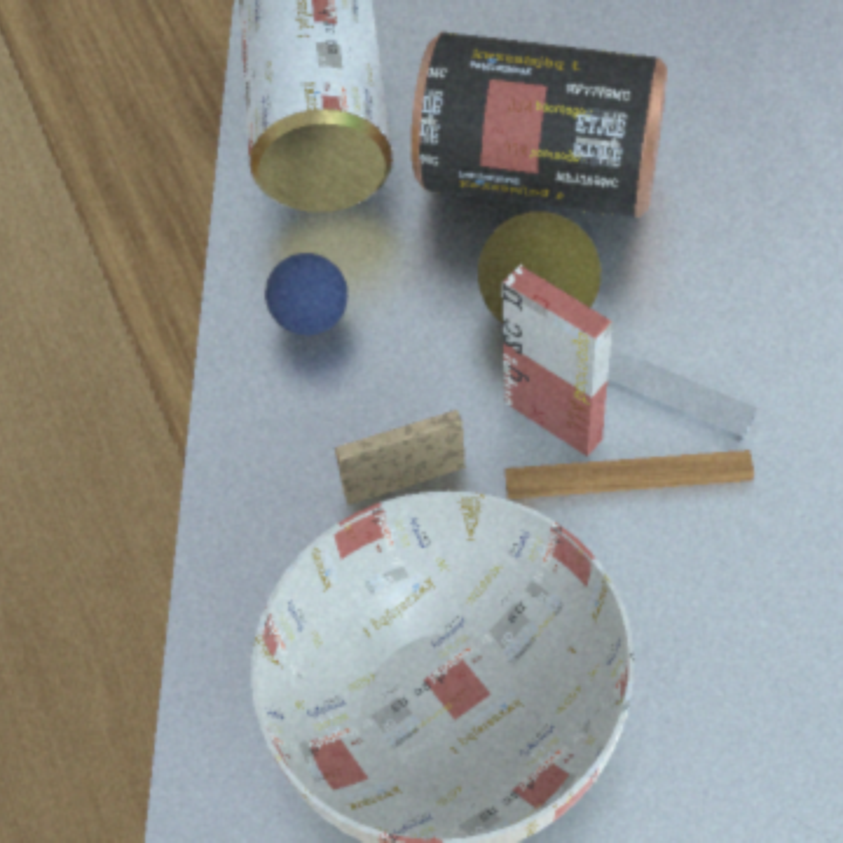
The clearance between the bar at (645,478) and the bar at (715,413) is 0.8cm.
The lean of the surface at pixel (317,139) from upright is 0 deg.
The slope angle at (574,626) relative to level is 54 deg.
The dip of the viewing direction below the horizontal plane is 56 deg.
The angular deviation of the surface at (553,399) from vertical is 0 deg.
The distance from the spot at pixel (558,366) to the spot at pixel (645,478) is 6.4cm.
